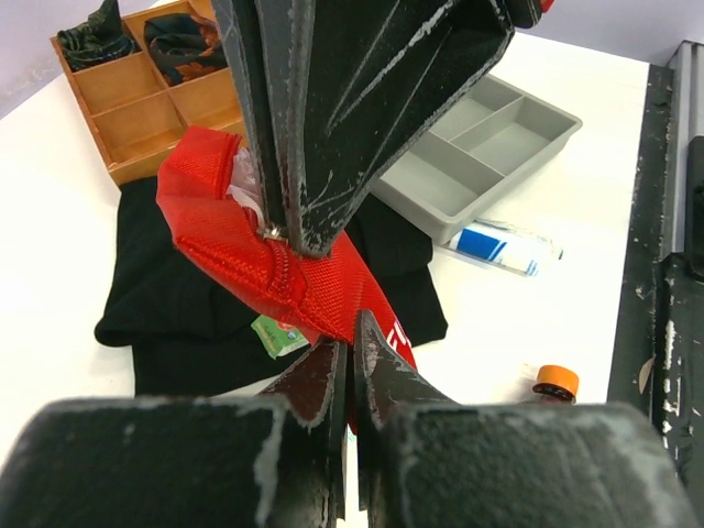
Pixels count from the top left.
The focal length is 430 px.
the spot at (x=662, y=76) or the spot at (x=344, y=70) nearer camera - the spot at (x=344, y=70)
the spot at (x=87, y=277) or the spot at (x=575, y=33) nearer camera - the spot at (x=87, y=277)
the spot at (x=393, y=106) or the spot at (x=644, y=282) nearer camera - the spot at (x=393, y=106)
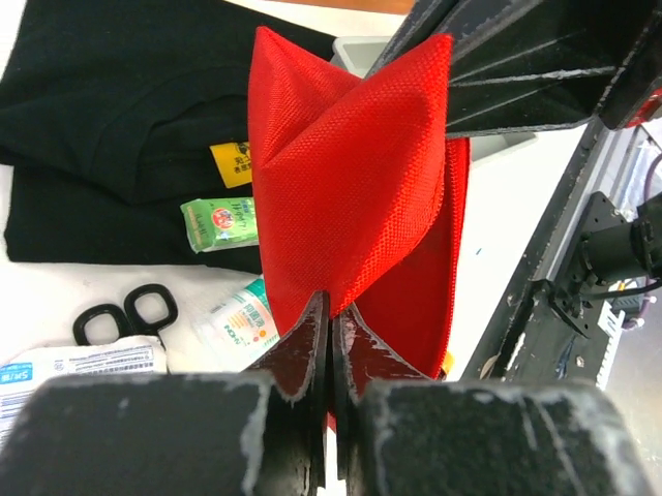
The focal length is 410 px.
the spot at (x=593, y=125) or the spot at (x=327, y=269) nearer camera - the spot at (x=327, y=269)
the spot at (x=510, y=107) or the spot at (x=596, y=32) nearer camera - the spot at (x=596, y=32)
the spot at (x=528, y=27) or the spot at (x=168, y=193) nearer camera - the spot at (x=528, y=27)
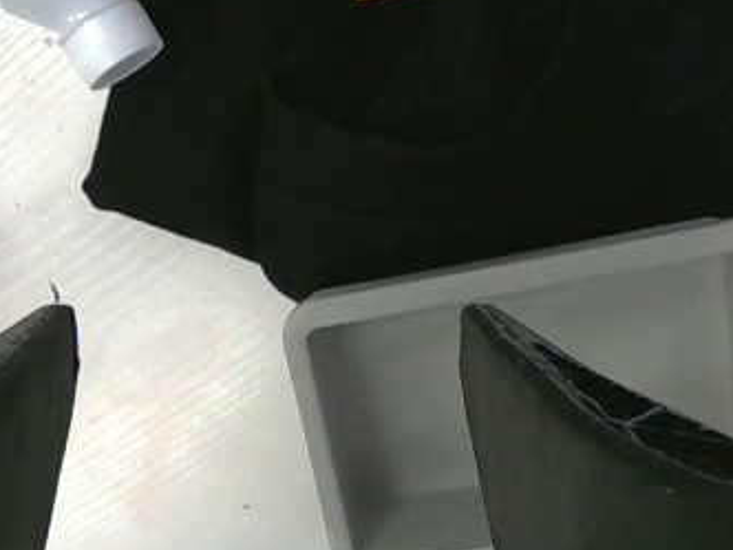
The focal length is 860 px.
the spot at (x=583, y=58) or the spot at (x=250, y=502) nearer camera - the spot at (x=583, y=58)
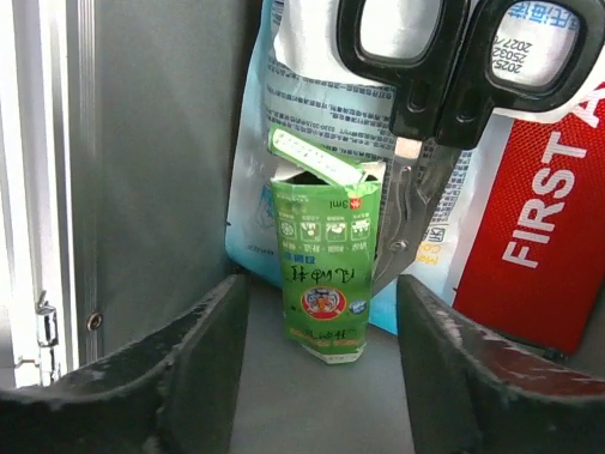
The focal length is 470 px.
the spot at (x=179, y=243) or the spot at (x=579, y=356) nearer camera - the spot at (x=179, y=243)
